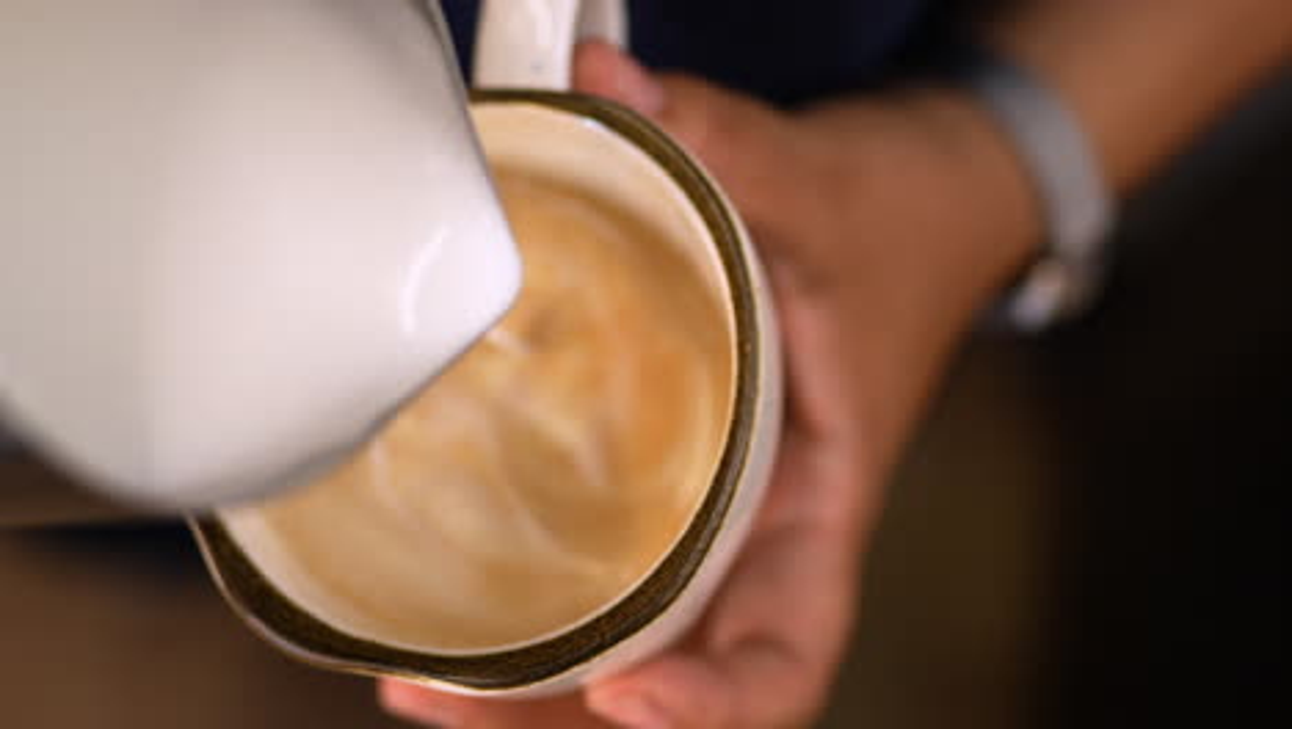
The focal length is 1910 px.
Of the wristwatch and the espresso coffee, the one with the larger depth is the wristwatch.
The mug rim appears at a camera distance of 27 centimetres.
Of pixel (172, 249) and pixel (321, 597), the one in front from the camera's view is pixel (172, 249).
